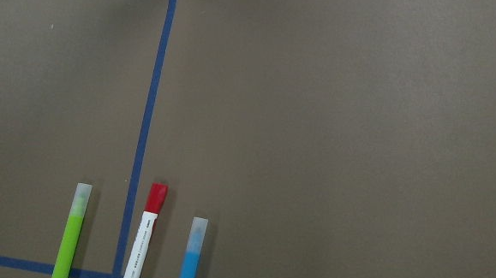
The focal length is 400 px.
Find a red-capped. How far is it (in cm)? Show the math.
Position in the image: (158, 191)
Opposite edges: (152, 212), (160, 184)
Size in the image = sqrt((160 - 152)^2 + (212 - 184)^2) = 29 px
Real size ≈ 3.1 cm
Depth = focal length * real size / size in the image = 400 * 3.1 / 29 = 42.8 cm
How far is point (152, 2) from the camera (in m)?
0.502
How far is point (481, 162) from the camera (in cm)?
39.0
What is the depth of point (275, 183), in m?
0.415
